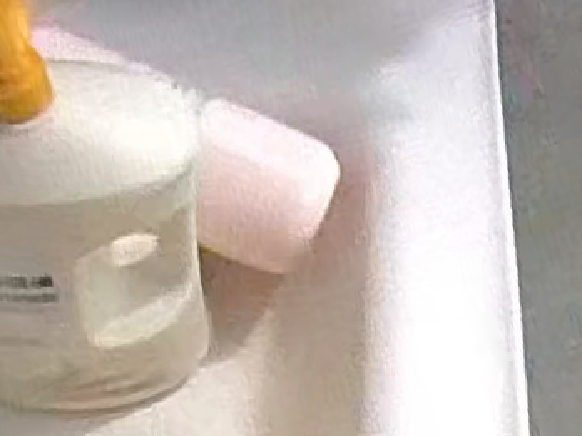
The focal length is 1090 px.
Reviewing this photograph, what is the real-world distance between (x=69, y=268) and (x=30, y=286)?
0.89 inches

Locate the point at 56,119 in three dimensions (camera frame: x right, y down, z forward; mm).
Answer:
(-103, -43, 474)

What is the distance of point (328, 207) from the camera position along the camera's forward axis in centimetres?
60.6

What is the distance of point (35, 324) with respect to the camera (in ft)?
1.816

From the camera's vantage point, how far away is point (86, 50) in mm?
615

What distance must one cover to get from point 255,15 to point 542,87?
213 mm

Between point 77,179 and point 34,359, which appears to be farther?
point 34,359

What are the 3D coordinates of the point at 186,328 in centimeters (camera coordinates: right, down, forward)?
(-5.8, 6.1, 59.8)

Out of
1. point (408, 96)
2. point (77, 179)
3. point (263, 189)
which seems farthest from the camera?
point (408, 96)

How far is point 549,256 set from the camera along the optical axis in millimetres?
906

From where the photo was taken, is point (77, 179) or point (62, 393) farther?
point (62, 393)

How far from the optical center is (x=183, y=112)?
571 mm

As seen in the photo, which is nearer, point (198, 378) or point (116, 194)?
point (116, 194)

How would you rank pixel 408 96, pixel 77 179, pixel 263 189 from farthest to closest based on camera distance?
pixel 408 96 > pixel 263 189 > pixel 77 179

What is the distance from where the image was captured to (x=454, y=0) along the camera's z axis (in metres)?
0.719

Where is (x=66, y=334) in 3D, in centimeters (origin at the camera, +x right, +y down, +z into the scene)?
(-11.9, 6.1, 56.5)

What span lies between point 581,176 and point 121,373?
0.434 metres

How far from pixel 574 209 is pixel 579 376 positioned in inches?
5.98

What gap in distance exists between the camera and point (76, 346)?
574 millimetres

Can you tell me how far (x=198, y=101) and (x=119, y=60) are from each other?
0.174ft

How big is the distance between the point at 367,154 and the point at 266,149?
0.068m

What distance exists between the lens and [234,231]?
59.4 centimetres

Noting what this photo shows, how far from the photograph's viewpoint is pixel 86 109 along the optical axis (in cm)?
49.4
